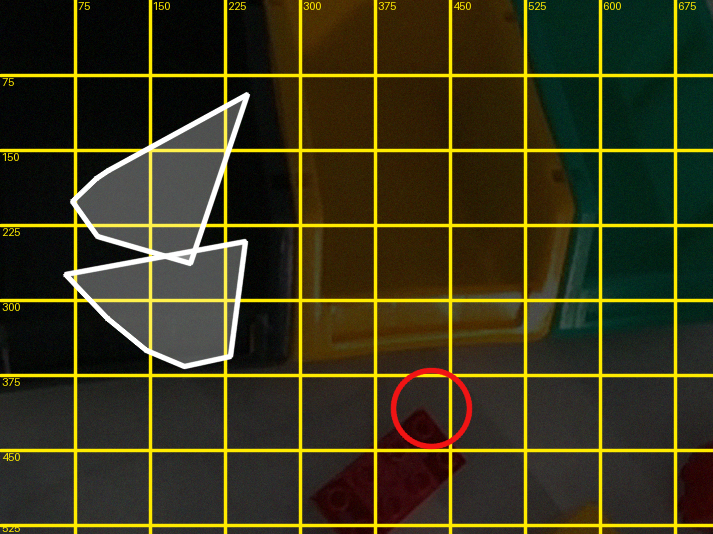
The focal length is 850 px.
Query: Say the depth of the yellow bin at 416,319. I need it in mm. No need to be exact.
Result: 365
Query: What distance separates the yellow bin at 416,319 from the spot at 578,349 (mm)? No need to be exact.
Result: 106
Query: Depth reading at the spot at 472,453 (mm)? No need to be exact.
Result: 386
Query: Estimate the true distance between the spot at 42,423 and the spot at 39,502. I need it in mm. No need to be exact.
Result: 31
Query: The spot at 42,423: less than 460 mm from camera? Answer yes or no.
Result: Yes.
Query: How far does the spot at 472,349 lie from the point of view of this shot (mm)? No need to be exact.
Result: 409
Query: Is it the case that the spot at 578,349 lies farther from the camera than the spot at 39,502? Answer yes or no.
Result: Yes.
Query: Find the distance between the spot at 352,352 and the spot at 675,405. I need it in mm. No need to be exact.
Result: 180
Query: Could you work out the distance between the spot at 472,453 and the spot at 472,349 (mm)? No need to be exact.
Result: 51
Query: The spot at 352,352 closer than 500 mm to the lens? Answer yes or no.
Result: Yes.
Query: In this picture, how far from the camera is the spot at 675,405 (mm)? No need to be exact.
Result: 423
